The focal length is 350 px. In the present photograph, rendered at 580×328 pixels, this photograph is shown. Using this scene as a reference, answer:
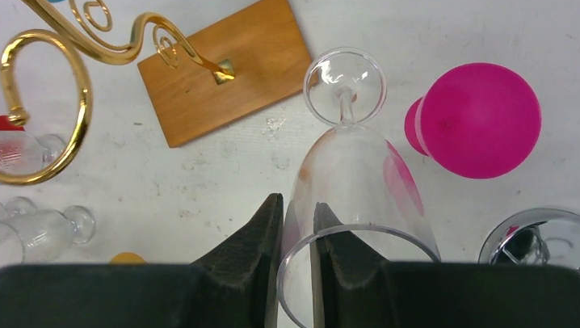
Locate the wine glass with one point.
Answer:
(359,173)

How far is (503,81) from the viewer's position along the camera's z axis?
0.812 ft

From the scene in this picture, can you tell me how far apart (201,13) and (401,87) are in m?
0.27

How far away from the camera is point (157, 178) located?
49.0 cm

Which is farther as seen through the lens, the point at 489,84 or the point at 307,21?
the point at 307,21

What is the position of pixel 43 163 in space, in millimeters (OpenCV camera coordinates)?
(-351, -1, 507)

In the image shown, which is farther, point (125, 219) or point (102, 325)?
point (125, 219)

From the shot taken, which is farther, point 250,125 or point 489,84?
point 250,125

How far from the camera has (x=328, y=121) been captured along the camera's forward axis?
0.31 meters

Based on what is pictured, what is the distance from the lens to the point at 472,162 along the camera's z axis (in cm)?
25.6

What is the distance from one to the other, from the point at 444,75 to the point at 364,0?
0.21 meters

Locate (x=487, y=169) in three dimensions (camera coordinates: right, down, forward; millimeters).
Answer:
(146, 4, 252)

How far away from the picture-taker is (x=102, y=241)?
517 millimetres

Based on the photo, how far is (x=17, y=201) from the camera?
0.54 m

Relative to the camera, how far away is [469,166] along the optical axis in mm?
255

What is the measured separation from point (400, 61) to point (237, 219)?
0.29 meters

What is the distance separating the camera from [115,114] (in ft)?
1.62

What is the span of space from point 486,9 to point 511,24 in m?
0.03
